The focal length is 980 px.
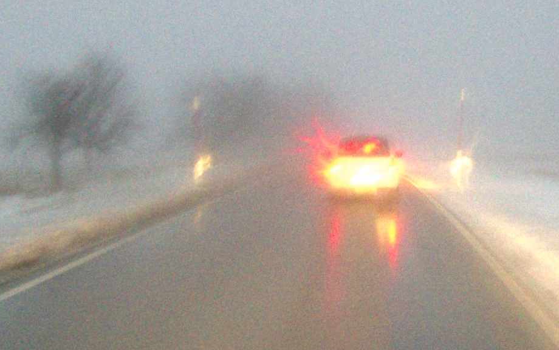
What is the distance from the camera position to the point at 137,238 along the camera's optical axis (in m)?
13.9

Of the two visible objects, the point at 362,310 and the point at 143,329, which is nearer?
the point at 143,329

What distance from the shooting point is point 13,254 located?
37.5 ft

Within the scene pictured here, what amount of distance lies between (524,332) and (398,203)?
14.4 meters

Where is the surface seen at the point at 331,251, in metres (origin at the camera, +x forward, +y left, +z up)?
(12.35, -0.65, -0.91)

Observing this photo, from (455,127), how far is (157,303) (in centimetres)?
1761

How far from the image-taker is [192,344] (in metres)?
7.33

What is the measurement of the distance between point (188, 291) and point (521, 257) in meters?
4.48

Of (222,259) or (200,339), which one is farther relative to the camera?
(222,259)

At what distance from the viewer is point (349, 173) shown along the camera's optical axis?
21.5 meters

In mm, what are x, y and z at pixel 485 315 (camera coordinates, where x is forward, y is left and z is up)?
(7931, -1674, -1097)

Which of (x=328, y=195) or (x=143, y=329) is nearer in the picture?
(x=143, y=329)

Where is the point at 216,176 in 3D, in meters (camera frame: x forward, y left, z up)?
(25.86, 1.62, -0.04)

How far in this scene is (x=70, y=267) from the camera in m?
11.1

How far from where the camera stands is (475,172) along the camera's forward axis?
2517 cm

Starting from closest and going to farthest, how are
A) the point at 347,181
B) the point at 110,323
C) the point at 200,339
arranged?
1. the point at 200,339
2. the point at 110,323
3. the point at 347,181

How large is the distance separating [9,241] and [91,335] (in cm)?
545

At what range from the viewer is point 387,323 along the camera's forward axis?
305 inches

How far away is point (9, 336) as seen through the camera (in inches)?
290

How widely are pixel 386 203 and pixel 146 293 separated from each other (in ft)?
41.8

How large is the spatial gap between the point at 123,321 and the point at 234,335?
1172mm

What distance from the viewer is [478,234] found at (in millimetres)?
14001

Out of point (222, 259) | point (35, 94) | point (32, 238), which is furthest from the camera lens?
point (35, 94)
